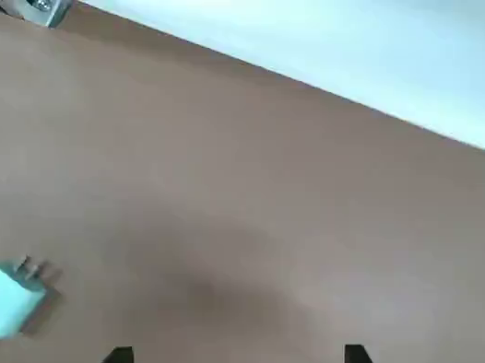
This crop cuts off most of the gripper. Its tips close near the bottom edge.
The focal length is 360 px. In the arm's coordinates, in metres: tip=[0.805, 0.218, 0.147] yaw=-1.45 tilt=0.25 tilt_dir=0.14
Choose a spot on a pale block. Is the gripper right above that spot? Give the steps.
Pale block: at (4, 300)
Spot straight below the gripper: (253, 312)
Error right in the picture ≈ -0.193 m
Error up in the picture ≈ 0.011 m
Picture right, in the arm's axes = (cos(yaw), sin(yaw)) = (cos(-1.45), sin(-1.45)) = (0.121, -0.993)
Picture up, in the arm's axes = (-sin(yaw), cos(yaw)) = (0.993, 0.121)
Move = error right × picture right + error up × picture up = -0.193 × (0.121, -0.993) + 0.011 × (0.993, 0.121) = (-0.012, 0.193) m
New position = tip + move = (0.805, 0.218) + (-0.012, 0.193) = (0.793, 0.411) m
Length of the move = √((-0.012)² + 0.193²) = 0.193 m
Lined up (within 0.02 m)? 0.193 ≥ 0.02, so no
